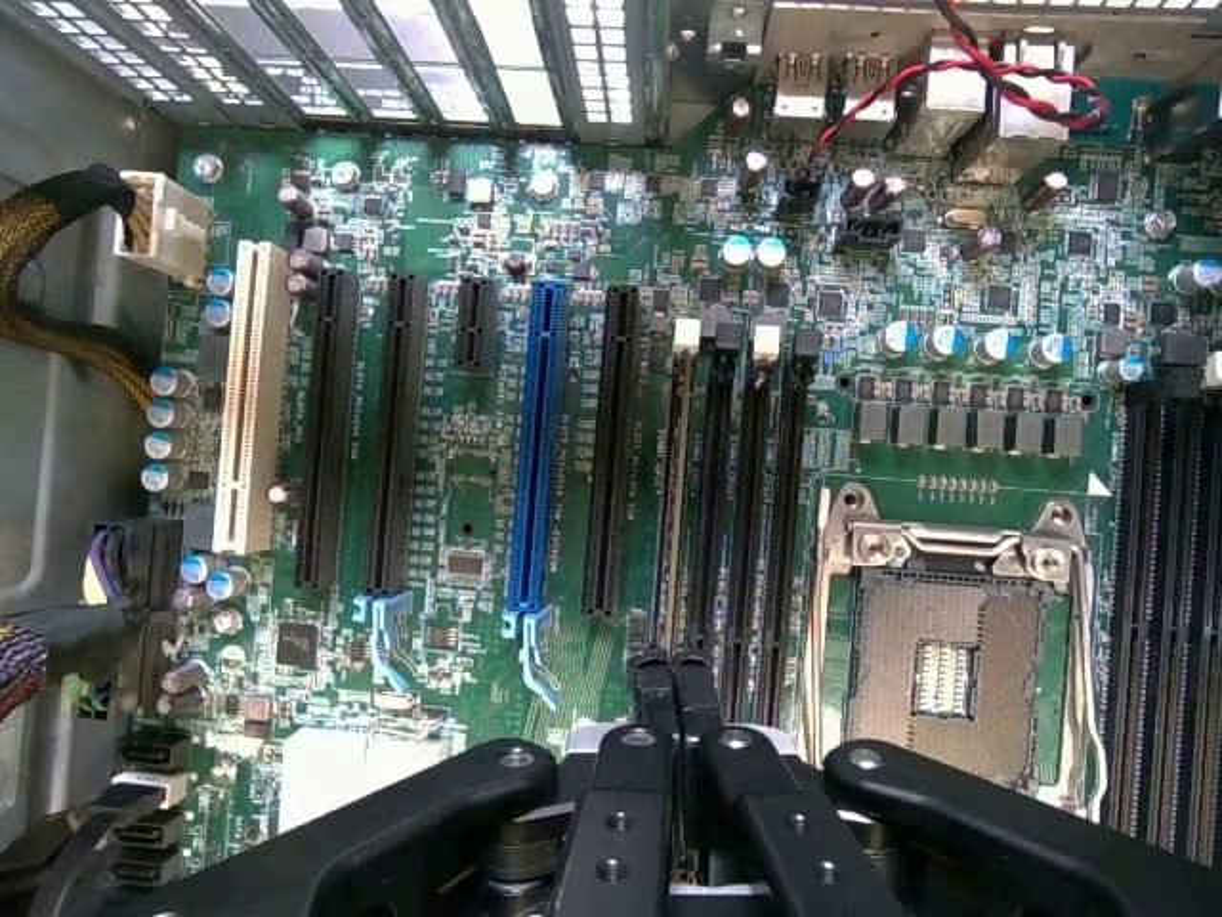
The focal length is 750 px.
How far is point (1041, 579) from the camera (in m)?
0.20
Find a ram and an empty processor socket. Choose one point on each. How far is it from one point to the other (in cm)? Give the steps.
Ram: pixel (674, 490), depth ≈ 20.8 cm
Empty processor socket: pixel (946, 660), depth ≈ 20.5 cm
Offset across the image ≈ 8.8 cm
Depth offset = 20.8 − 20.5 = 0.3 cm
Total distance = √(offset across the image² + depth offset²) = √(8.8² + 0.3²) = 8.8 cm
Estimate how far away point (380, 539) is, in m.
0.21
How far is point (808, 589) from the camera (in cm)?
20.7
